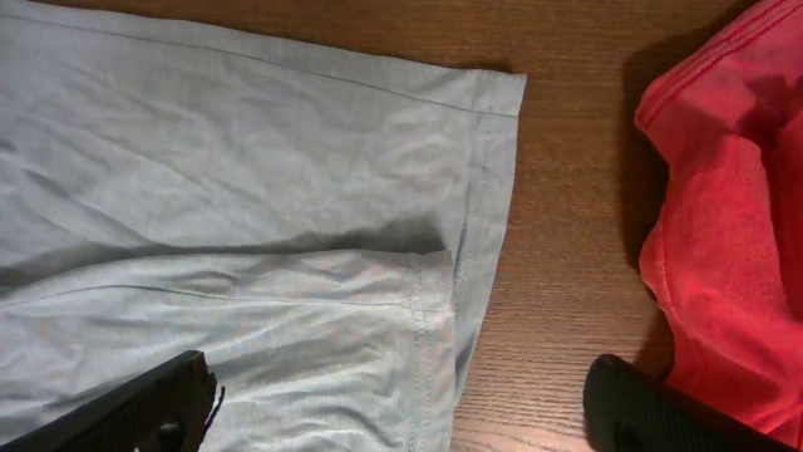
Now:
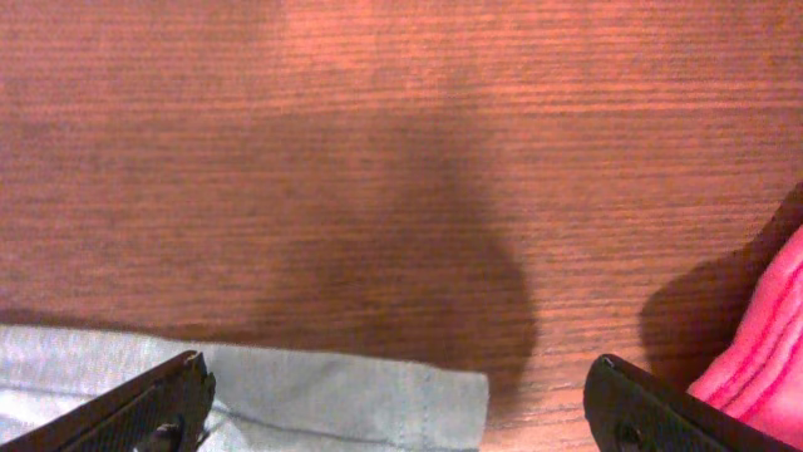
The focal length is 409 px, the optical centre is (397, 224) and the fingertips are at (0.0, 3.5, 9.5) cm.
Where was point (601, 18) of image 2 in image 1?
out of view
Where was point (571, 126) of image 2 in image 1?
out of view
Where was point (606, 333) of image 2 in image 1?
[601, 72]
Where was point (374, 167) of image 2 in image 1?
out of view
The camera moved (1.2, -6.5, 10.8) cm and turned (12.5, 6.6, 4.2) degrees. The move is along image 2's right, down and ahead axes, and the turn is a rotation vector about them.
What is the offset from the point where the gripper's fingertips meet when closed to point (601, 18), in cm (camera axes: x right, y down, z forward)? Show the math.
Same point in image 1: out of view, so can't triangulate
Estimated depth ≈ 13.3 cm
Right of the camera = (x - centre x) * depth / focal length = (601 - 397) * 13.3 / 409 = 6.6 cm
Down from the camera = (y - centre y) * depth / focal length = (18 - 224) * 13.3 / 409 = -6.7 cm
Offset = (right, down, depth) - fingertips = (6.6, -6.7, 13.3) - (0.0, 3.5, 9.5) = (6.6, -10.2, 3.8) cm
Between the fingers? no
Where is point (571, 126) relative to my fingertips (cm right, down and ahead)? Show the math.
Same point in image 1: out of view, so can't triangulate
Estimated depth ≈ 12.5 cm
Right of the camera = (x - centre x) * depth / focal length = (571 - 397) * 12.5 / 409 = 5.3 cm
Down from the camera = (y - centre y) * depth / focal length = (126 - 224) * 12.5 / 409 = -3.0 cm
Offset = (right, down, depth) - fingertips = (5.3, -3.0, 12.5) - (0.0, 3.5, 9.5) = (5.3, -6.5, 3.0) cm
Between the fingers? no
